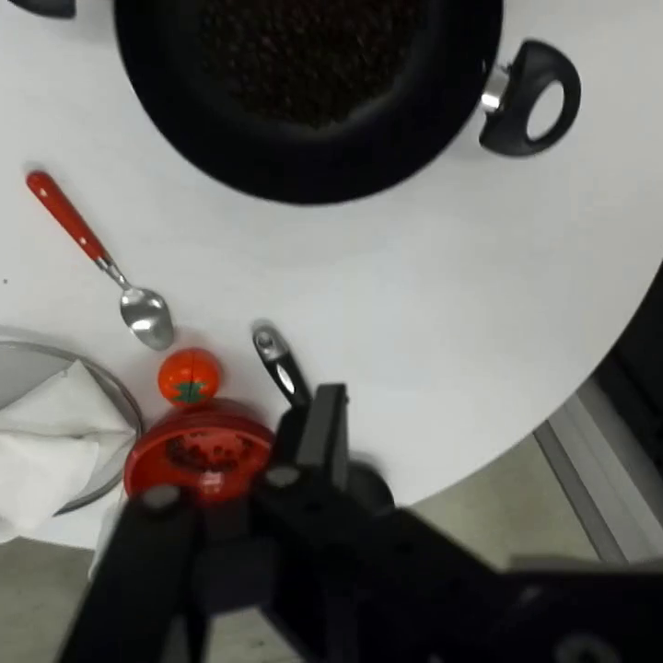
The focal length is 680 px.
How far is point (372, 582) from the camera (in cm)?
8.8
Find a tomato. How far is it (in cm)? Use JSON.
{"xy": [188, 376], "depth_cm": 64.9}
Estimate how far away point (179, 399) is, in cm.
65.9
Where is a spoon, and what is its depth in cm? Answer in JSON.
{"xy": [96, 252], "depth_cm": 58.1}
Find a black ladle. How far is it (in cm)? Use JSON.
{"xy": [281, 366], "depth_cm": 67.9}
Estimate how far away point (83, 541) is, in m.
0.794
